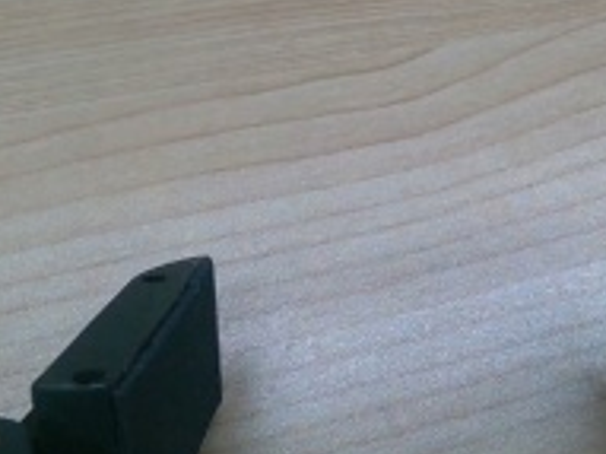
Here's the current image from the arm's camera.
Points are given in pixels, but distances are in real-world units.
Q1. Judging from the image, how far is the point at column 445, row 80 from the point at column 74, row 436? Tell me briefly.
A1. Just about 10.4 cm.

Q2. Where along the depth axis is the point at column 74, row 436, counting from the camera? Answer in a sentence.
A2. The depth is 6.5 cm.

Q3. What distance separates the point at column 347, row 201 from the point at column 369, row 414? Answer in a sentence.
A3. It comes to 4.0 cm.

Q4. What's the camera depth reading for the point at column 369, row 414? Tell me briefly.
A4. Somewhere near 10.6 cm.

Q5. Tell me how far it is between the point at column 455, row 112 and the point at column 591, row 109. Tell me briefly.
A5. Approximately 2.8 cm.

